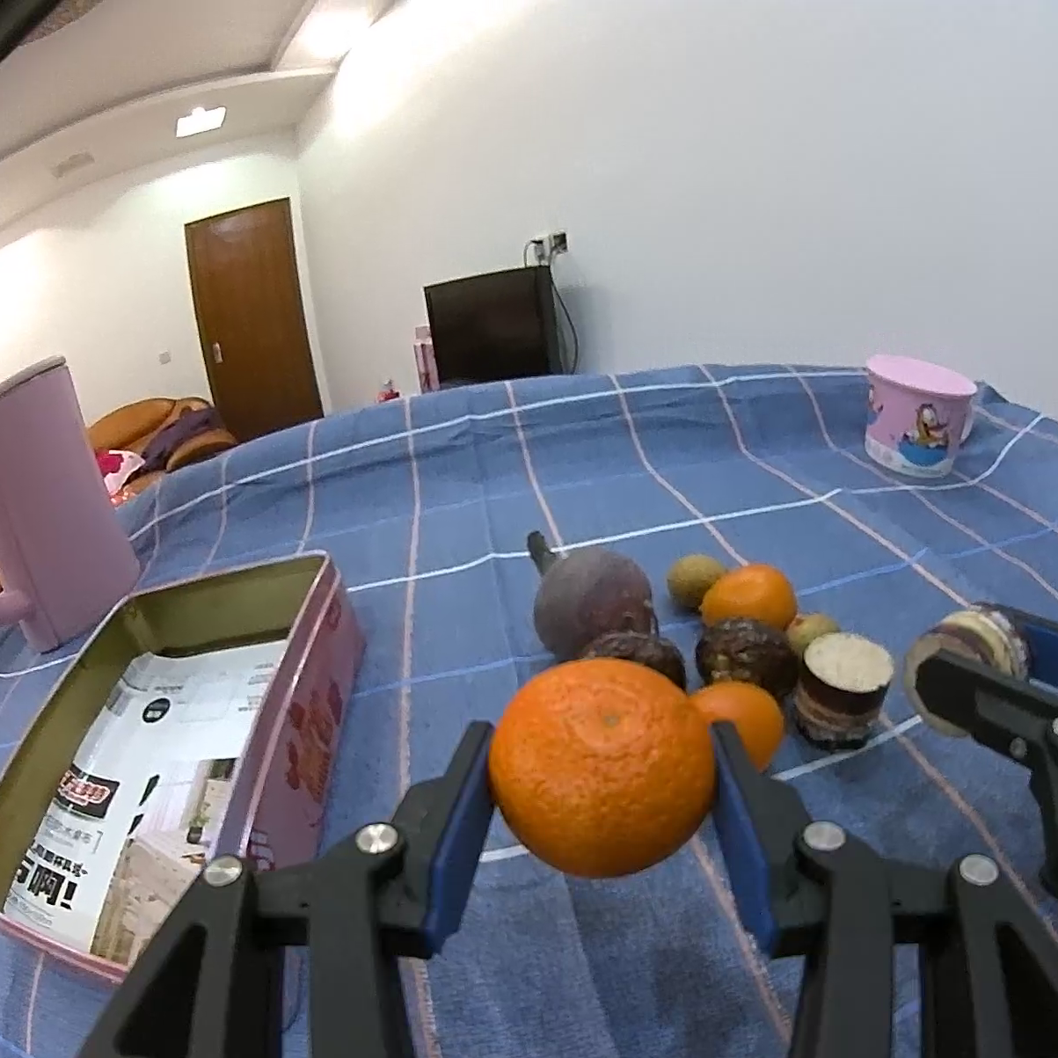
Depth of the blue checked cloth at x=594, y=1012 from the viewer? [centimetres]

10.7cm.

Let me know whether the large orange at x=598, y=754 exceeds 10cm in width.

No.

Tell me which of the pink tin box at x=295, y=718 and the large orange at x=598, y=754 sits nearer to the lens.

It looks like the large orange is nearer.

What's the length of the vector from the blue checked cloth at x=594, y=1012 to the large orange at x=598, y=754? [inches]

Around 3.1in, point to point.

